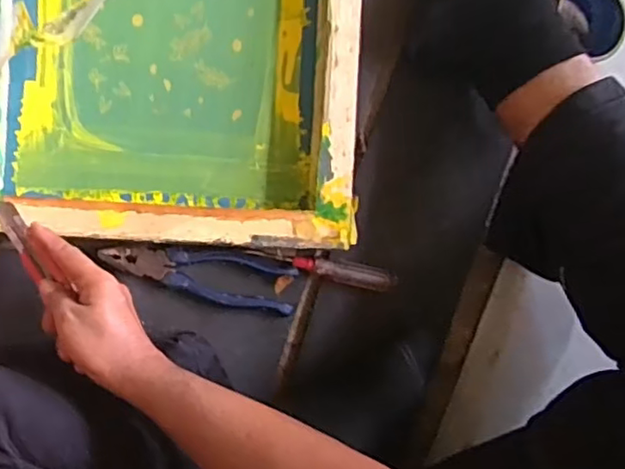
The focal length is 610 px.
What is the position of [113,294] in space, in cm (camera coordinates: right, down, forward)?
(-16.6, 5.0, 48.7)

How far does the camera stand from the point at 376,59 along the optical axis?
64.8 centimetres

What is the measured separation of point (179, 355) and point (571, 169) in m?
0.391

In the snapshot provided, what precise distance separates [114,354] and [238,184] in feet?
0.742

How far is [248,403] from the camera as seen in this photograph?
44.6 cm

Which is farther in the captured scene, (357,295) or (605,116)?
(357,295)

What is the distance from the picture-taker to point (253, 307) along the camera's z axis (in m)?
0.604

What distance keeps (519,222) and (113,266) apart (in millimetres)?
403

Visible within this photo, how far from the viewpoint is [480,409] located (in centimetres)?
67.1

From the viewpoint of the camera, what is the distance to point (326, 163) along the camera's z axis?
0.603 m

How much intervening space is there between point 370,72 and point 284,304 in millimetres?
250

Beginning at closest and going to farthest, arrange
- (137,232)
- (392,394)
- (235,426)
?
(235,426), (137,232), (392,394)

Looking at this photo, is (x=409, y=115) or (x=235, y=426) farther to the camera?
(x=409, y=115)

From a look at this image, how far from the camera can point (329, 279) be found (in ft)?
2.044

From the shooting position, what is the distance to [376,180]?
67.1cm

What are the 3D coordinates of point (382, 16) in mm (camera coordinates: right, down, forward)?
(66, -215, 645)

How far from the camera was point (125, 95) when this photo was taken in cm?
59.1

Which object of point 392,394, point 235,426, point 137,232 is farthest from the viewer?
point 392,394

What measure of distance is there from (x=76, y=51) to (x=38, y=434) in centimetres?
36.1

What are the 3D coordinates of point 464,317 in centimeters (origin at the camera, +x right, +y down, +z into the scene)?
(15.6, 8.9, 67.5)

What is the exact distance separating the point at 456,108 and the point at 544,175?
0.345 ft

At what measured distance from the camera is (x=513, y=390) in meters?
0.672

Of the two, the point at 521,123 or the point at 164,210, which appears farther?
the point at 521,123
